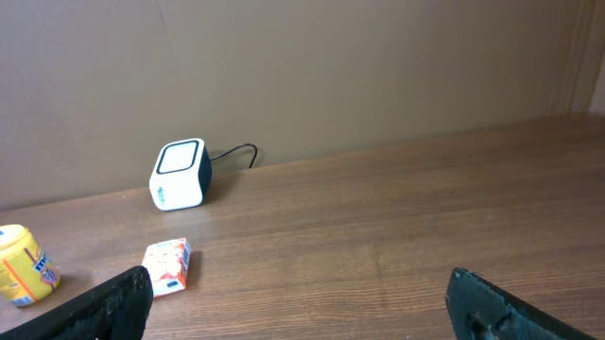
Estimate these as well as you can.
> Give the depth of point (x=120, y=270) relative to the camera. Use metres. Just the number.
0.418
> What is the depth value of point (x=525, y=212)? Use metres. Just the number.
0.374
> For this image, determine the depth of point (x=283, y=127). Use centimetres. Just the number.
62.3
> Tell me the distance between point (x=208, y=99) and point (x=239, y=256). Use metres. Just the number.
0.335
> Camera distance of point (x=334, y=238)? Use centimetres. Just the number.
39.6
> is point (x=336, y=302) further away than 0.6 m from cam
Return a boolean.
False
